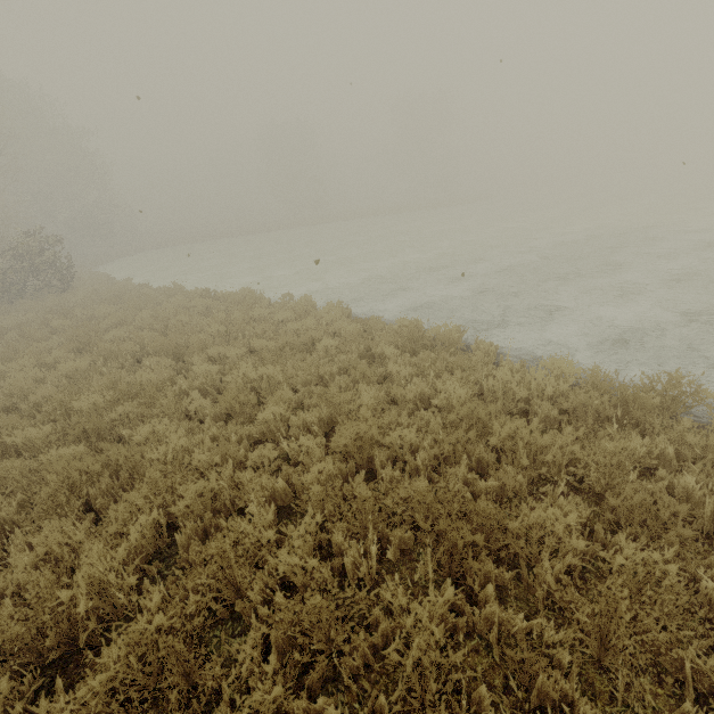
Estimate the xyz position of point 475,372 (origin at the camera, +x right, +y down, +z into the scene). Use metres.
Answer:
(1.93, 0.26, 5.94)

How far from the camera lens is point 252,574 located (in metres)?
3.29

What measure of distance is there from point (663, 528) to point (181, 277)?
2662cm

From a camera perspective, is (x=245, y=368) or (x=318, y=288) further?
(x=318, y=288)

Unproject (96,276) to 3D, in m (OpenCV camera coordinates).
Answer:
(-16.45, -5.11, 23.03)

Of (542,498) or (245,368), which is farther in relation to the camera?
(245,368)

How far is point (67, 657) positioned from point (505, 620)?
366 cm

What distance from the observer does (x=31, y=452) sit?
5.48m

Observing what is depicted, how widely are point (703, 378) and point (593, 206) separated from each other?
105 feet

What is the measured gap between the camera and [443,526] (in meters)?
3.16

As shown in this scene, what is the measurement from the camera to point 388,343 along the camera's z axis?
773cm

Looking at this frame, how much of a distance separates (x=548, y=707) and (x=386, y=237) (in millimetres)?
30851

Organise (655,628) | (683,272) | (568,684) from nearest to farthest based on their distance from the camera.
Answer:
(568,684), (655,628), (683,272)

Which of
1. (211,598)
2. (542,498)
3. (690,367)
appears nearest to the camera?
(211,598)

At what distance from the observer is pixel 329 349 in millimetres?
7767

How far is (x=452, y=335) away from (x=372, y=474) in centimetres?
358

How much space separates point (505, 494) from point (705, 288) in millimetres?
9913

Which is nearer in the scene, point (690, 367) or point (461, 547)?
point (461, 547)

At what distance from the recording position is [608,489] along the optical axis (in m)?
3.84
